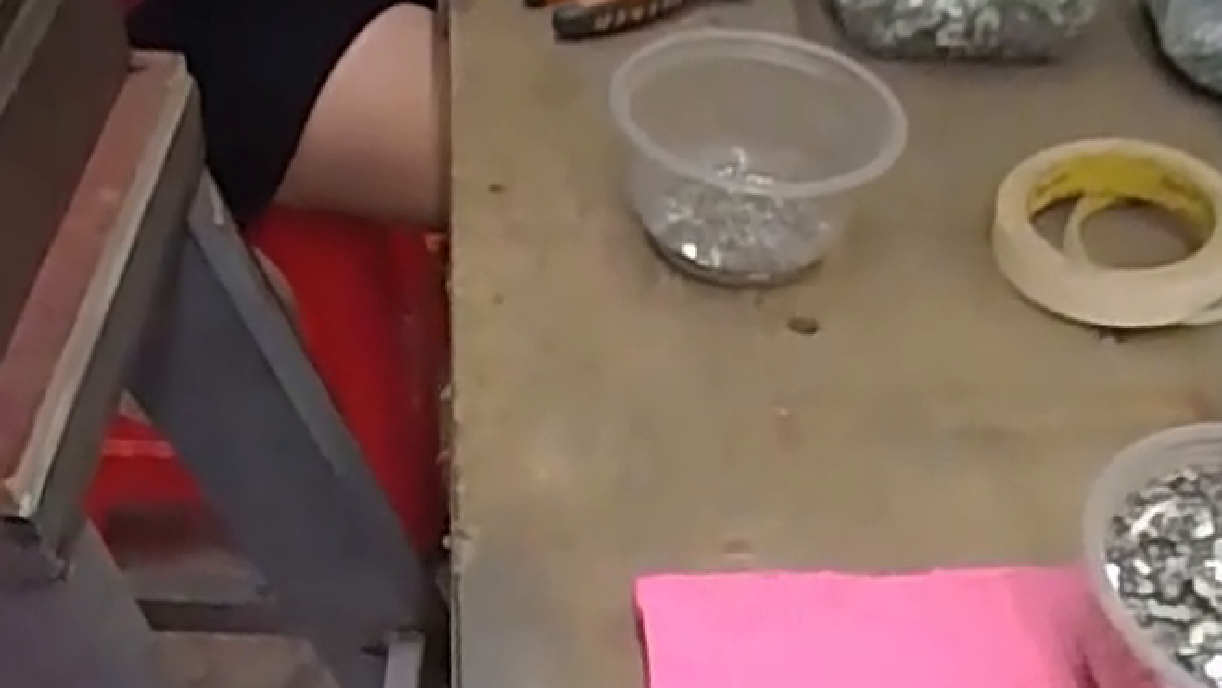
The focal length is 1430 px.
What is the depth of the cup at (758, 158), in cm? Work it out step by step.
Endpoints: (613, 123), (908, 124)
Real size ~ 12.2 cm
Size in pixels = sqrt((908 - 613)**2 + (124 - 123)**2) = 295 px
Distance = focal length * real size / size in pixels = 1430 * 12.2 / 295 = 59.1 cm
